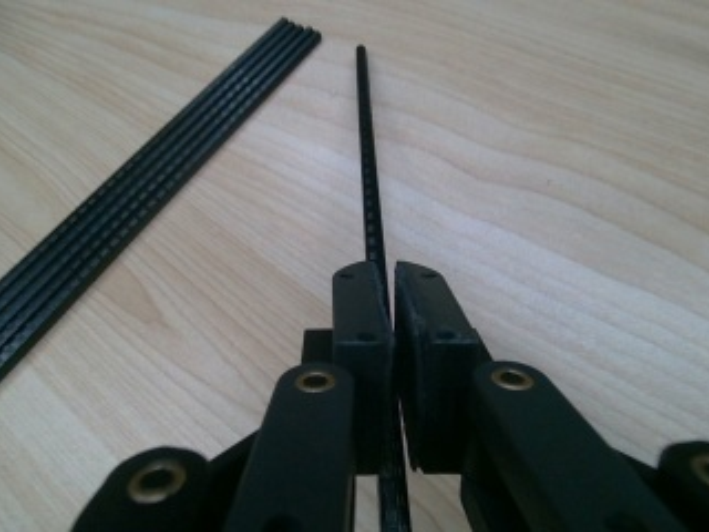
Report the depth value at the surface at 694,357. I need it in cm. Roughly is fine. Approximately 14 cm
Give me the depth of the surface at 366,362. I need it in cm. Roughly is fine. Approximately 8 cm
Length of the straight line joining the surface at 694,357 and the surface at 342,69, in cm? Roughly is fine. Approximately 16 cm
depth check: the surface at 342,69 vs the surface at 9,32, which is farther The surface at 9,32
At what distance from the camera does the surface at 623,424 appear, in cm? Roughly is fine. Approximately 13 cm
